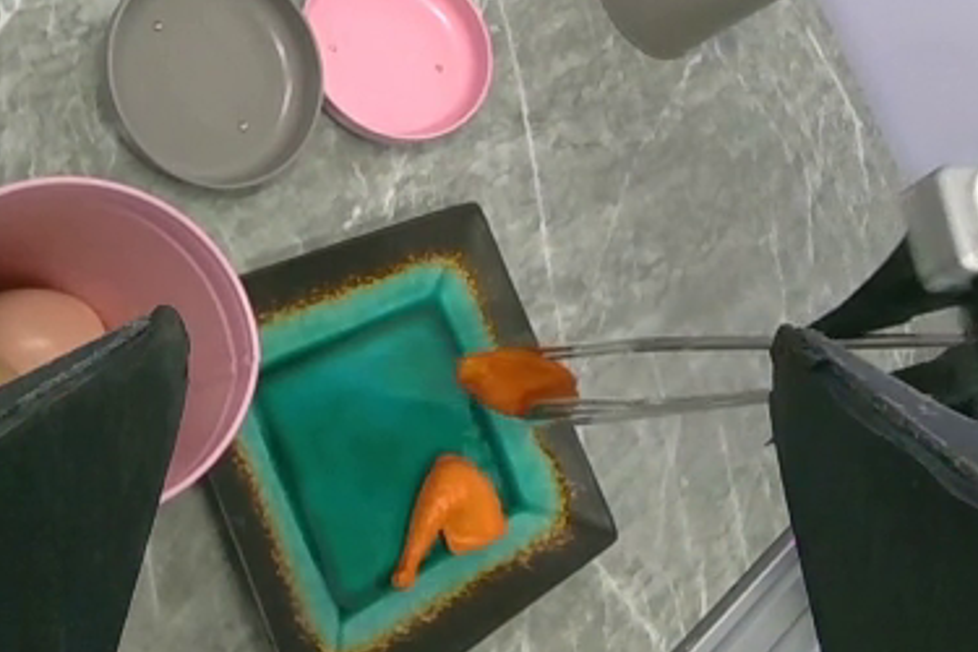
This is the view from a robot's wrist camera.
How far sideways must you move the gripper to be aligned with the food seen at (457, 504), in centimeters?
2.5 centimeters left
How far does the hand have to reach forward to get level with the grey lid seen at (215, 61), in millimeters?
about 304 millimeters
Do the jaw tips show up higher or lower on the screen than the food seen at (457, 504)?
higher
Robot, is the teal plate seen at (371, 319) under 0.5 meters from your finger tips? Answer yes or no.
yes
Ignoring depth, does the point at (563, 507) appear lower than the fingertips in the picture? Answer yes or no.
yes
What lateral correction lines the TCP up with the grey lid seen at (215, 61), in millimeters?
149 millimeters left
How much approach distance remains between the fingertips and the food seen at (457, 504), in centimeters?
about 13.3 centimeters
